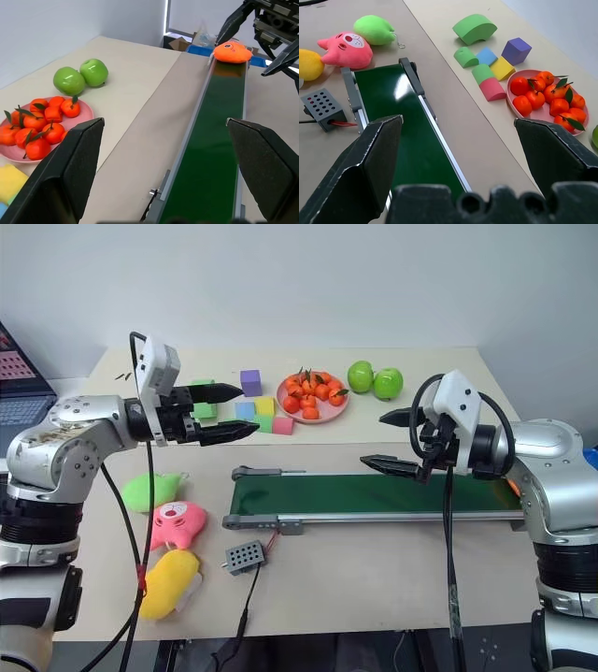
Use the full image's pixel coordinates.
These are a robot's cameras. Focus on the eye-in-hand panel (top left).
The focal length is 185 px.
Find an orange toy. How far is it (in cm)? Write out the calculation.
Location: (232, 51)
Endpoints: (213, 50), (252, 54)
Size in the image = √((252 - 213)² + (54 - 50)²) = 39 px
Real size ≈ 11.0 cm
Distance = focal length · real size / size in the image = 185 · 11.0 / 39 = 52.2 cm
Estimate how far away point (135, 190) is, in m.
0.30
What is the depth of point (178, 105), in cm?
47.0
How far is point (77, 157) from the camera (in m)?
0.07
